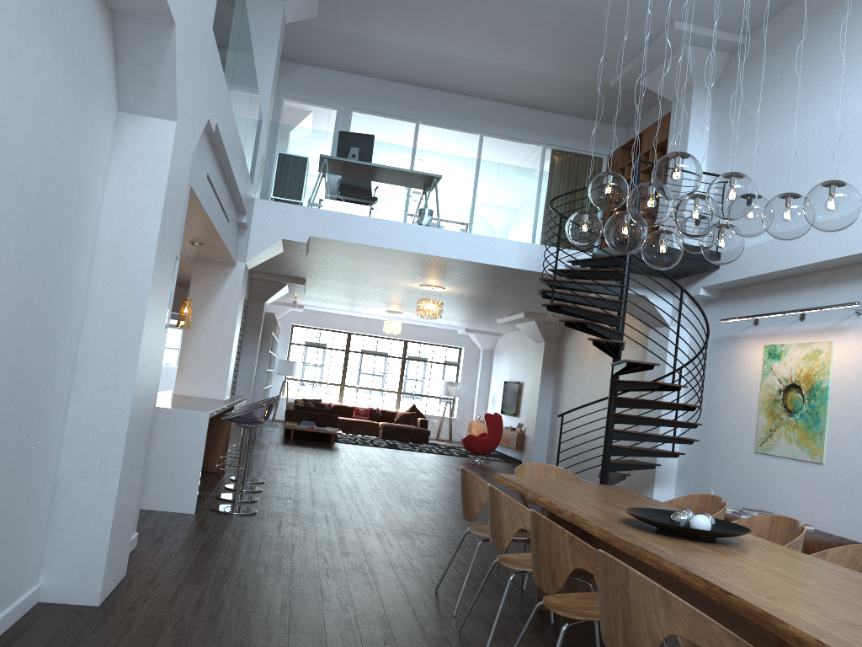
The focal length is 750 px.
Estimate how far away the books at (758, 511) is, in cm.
768.1
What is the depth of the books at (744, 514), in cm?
727.0
